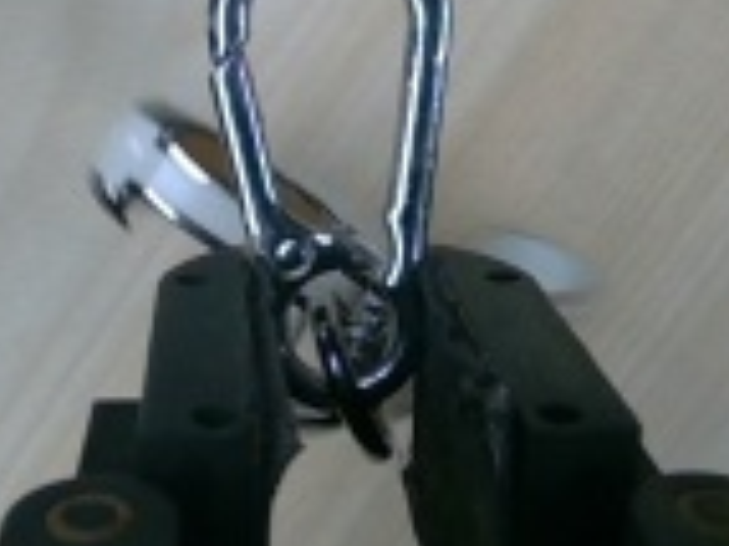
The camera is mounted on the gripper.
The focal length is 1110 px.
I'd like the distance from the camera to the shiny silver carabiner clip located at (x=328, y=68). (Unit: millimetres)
207mm
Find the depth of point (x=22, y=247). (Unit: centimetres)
20.6cm
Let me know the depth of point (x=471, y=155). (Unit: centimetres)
20.8cm
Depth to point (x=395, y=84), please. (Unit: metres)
0.207m
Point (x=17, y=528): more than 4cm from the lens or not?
Yes
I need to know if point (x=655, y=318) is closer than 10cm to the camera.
No
